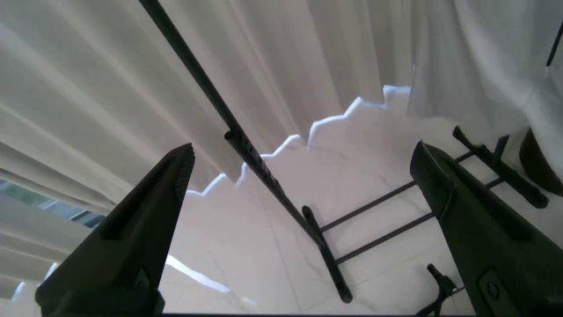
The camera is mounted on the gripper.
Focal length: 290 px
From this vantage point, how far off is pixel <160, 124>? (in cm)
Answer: 118.0 cm
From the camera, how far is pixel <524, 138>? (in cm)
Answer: 100.0 cm
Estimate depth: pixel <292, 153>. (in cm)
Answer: 141.6 cm
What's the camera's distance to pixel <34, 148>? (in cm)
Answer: 109.7 cm
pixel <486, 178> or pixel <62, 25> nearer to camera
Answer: pixel <62, 25>
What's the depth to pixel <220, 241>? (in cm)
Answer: 128.2 cm
